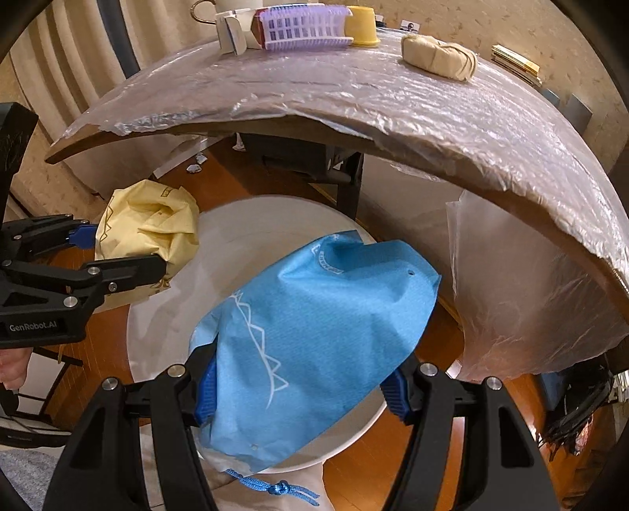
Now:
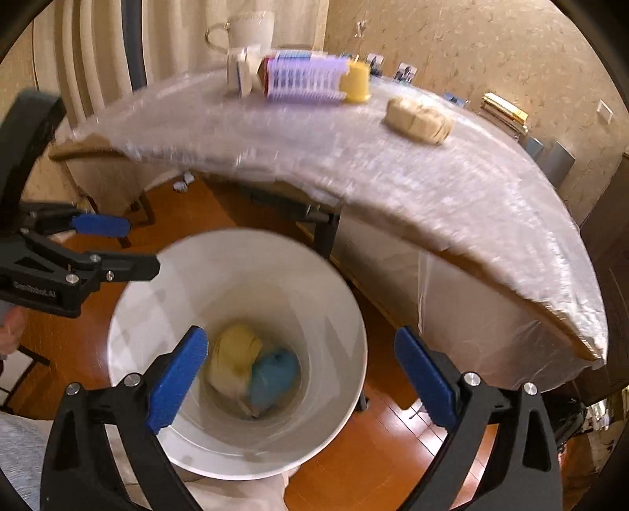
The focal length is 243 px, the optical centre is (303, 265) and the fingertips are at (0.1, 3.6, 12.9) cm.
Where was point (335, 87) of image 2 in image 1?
[340, 33]
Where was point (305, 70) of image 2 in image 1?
[303, 17]
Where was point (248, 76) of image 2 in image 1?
[241, 34]
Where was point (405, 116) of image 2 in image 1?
[425, 51]
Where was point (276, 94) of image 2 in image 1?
[275, 45]
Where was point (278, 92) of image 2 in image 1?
[276, 43]
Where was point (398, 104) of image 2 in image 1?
[414, 40]
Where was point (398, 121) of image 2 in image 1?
[417, 58]
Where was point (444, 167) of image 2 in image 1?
[477, 104]
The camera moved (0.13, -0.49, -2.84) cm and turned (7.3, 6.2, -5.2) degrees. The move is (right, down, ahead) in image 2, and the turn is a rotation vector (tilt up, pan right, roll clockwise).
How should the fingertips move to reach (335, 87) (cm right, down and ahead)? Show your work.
Match in image 1: (340, 33)
Lens distortion: too large to triangulate
Depth by eye ≈ 17.7 cm
Right of the camera ≈ 3.0 cm
Down from the camera ≈ -16.2 cm
Offset = (right, down, depth) − fingertips = (3.0, -16.2, 17.7) − (0.1, 3.6, 12.9) = (2.9, -19.8, 4.8) cm
Is that point where the fingertips would close? no
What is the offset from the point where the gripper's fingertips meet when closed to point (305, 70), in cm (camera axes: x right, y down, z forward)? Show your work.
Match in image 1: (303, 17)
Lens distortion: too large to triangulate
Depth by eye ≈ 16.0 cm
Right of the camera ≈ 0.2 cm
Down from the camera ≈ -16.8 cm
Offset = (right, down, depth) − fingertips = (0.2, -16.8, 16.0) − (0.1, 3.6, 12.9) = (0.1, -20.4, 3.1) cm
Is that point where the fingertips would close? no
